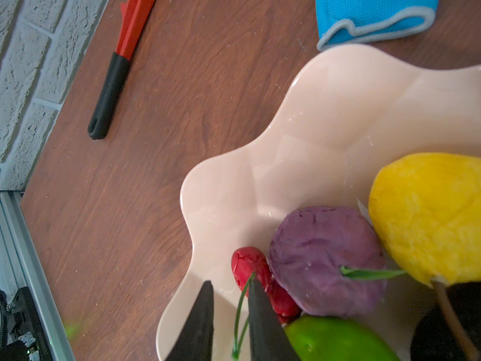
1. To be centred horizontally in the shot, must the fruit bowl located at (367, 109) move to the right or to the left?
Left.
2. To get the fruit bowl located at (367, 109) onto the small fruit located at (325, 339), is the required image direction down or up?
Down.
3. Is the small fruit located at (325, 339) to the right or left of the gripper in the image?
Right.
